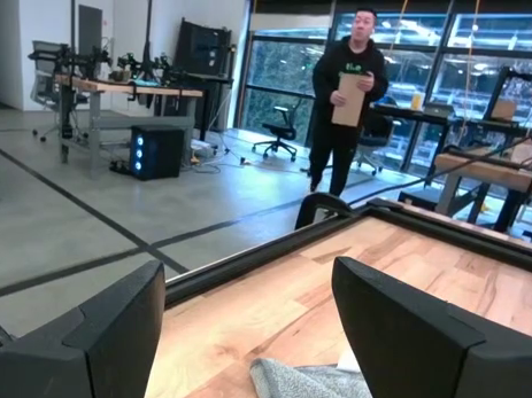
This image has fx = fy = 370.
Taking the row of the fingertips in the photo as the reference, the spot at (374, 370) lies below it.
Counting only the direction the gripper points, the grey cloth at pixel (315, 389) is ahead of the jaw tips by 4.9 inches.
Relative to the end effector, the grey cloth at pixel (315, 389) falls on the right.
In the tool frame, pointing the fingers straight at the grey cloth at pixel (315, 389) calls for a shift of 2.7 inches to the right and 6.7 inches down.
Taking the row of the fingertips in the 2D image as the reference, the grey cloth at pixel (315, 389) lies below it.
